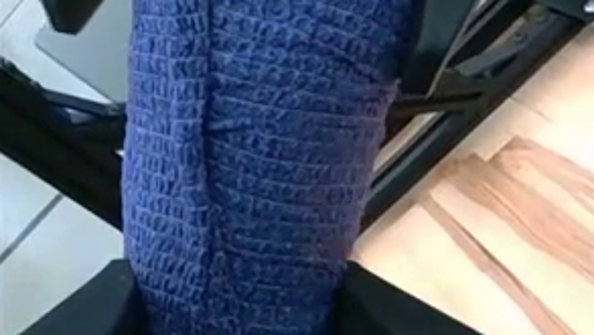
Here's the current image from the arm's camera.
Q: Say the depth of the spot at (546, 313).
A: About 42.0 cm from the camera.
Q: Roughly how far is the spot at (7, 155) from the spot at (140, 269) in the actual scene?
A: Best guess: 33.0 cm.
Q: From the camera, how far is the spot at (7, 155)?
A: Roughly 38.4 cm.
Q: Farther one, the spot at (507, 78) or the spot at (140, 269)?
A: It's the spot at (507, 78).
Q: How far does the spot at (201, 175) lie from the point of view of this shot?
A: Its depth is about 8.8 cm.
Q: Find the distance between the spot at (359, 275) and the camera.
A: 10.1 cm or so.
Q: Distance of the spot at (173, 317) from the lens?
A: Depth: 9.2 cm.
